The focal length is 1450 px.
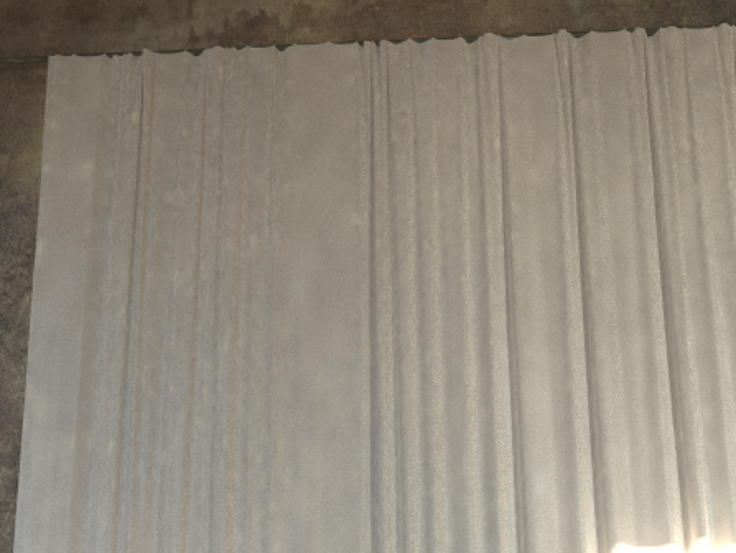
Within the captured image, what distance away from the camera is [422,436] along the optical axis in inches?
409

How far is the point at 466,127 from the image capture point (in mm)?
11692

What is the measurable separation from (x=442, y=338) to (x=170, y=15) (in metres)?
3.71

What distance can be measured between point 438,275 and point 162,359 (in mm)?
2135

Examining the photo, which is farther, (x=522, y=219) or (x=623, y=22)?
(x=623, y=22)

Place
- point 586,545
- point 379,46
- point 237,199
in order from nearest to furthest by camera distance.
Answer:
point 586,545 < point 237,199 < point 379,46

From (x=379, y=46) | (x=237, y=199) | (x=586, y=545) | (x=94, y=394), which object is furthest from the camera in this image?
(x=379, y=46)

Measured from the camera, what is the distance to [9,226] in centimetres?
1146

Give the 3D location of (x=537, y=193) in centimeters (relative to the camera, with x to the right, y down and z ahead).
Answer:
(125, -58, 1139)

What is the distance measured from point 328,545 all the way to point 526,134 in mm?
3614

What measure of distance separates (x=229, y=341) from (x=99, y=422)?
112 cm

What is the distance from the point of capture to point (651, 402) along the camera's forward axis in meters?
10.5

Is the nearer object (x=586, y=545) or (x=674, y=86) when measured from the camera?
(x=586, y=545)

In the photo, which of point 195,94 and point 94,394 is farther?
point 195,94

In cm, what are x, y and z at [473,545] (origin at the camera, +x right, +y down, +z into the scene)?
(74, 182, 992)

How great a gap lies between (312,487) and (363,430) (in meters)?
0.57

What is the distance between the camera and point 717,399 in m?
10.5

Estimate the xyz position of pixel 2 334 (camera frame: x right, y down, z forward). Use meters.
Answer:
(-2.76, 0.41, 10.98)

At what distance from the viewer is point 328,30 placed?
1236 centimetres

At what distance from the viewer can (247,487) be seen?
1016 cm

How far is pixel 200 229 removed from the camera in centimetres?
1128

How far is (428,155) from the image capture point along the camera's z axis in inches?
453

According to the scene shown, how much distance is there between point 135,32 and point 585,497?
17.6 ft
